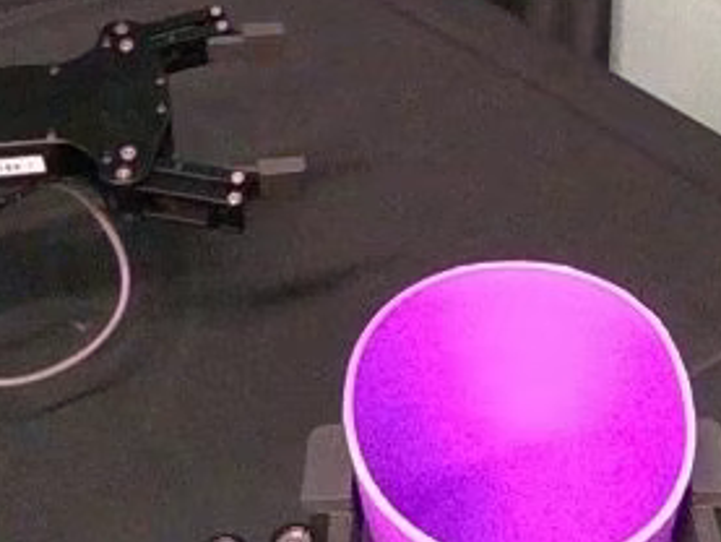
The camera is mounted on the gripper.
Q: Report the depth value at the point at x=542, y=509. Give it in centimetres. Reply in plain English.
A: Roughly 18.7cm from the viewpoint.
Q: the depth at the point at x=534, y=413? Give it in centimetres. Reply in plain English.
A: I'd estimate 17.8cm.
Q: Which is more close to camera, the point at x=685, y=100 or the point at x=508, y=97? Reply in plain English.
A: The nearer one is the point at x=508, y=97.
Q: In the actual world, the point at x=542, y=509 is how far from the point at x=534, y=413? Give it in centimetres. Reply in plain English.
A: 2.0cm or so.
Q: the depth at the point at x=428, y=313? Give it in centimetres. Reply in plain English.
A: 16.6cm.
